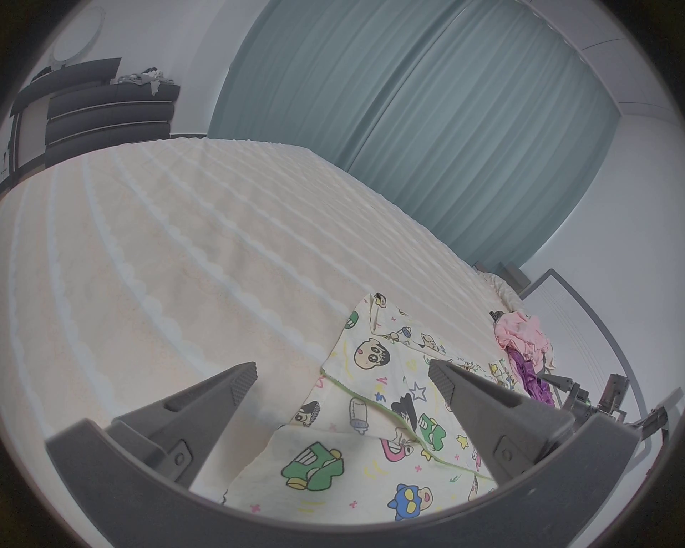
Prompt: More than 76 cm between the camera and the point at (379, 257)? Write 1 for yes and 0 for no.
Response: 0

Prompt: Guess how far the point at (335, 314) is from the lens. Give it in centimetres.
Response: 23.1 cm

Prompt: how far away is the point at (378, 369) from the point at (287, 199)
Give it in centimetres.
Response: 37.4 cm

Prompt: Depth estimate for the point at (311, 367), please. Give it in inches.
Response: 6.6 in

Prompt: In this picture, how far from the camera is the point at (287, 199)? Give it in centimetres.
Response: 38.9 cm

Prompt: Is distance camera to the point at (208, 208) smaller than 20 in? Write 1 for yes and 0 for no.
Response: 1

